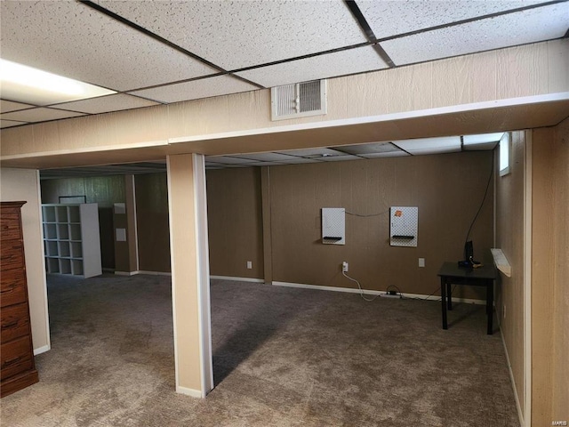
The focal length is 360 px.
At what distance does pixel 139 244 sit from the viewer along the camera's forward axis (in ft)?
25.3

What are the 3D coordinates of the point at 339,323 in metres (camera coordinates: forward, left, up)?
(4.52, -0.69, -1.38)

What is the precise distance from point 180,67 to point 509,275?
286 centimetres

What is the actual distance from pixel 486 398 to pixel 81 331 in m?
4.42

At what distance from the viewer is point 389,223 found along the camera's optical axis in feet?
18.2

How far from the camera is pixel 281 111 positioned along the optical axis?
2059mm

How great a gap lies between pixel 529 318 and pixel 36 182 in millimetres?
4597

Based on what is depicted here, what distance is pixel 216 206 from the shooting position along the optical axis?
6.98m

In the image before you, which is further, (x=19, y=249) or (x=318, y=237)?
(x=318, y=237)

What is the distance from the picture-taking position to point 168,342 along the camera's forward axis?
4027 mm

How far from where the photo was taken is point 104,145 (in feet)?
8.84

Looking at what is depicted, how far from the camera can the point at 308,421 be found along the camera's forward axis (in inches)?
102

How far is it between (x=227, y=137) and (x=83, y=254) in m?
6.56

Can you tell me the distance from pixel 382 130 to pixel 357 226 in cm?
385

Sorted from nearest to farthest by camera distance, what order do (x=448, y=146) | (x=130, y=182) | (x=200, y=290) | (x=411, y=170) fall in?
(x=200, y=290), (x=448, y=146), (x=411, y=170), (x=130, y=182)

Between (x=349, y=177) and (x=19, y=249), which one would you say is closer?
(x=19, y=249)

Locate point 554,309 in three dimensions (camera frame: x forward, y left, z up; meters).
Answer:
(2.03, -1.53, -0.54)

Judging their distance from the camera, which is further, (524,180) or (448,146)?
(448,146)

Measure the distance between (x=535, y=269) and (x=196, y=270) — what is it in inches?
90.8

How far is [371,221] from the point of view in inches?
224

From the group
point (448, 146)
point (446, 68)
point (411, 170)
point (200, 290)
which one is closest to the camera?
point (446, 68)

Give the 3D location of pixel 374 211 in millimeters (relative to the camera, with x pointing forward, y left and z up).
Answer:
(5652, -1419, 35)

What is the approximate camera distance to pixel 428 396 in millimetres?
2855
